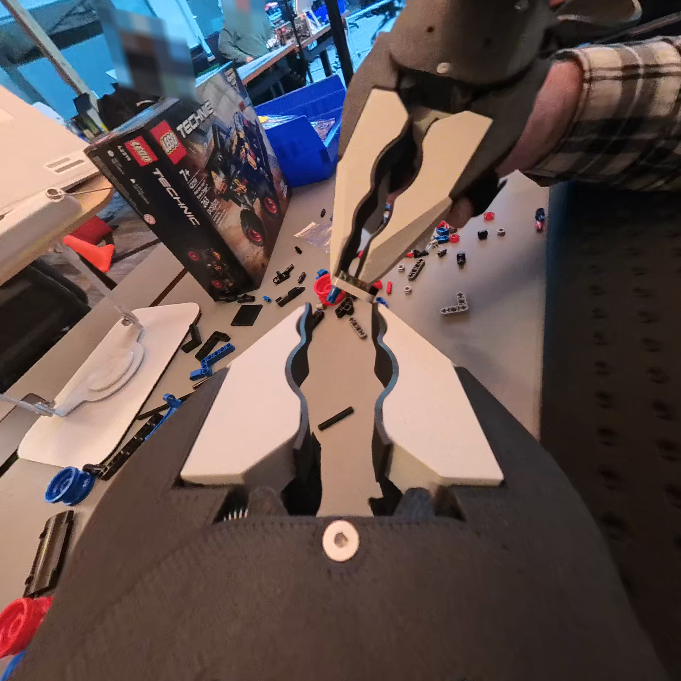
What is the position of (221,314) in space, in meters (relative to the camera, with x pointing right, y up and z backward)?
(-0.155, 0.034, -0.381)

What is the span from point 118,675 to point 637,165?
354 millimetres

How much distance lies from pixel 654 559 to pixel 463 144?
0.200 meters

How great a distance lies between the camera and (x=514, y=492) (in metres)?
0.060

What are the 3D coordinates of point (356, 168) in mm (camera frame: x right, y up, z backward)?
(8, 89, -150)

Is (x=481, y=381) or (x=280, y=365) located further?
(x=481, y=381)

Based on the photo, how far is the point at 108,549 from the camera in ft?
0.171

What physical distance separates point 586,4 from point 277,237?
45.5 centimetres

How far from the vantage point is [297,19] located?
246.1 centimetres

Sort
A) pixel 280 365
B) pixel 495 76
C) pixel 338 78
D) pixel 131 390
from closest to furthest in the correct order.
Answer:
pixel 280 365 → pixel 495 76 → pixel 131 390 → pixel 338 78

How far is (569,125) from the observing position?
0.199 metres

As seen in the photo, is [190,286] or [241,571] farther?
[190,286]

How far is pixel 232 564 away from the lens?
47 mm

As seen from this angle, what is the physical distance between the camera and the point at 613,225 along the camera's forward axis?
232 millimetres

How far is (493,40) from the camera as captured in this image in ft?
0.440

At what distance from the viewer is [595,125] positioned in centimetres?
19.9

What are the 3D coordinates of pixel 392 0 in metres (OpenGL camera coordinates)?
(0.758, 4.992, -4.243)

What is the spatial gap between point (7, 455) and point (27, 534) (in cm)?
14.2

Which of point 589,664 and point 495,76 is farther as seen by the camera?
point 495,76

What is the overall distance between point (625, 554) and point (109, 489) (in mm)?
194

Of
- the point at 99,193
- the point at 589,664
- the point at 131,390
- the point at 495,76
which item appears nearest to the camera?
the point at 589,664

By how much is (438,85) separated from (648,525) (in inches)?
8.96

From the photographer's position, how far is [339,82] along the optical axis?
566 mm
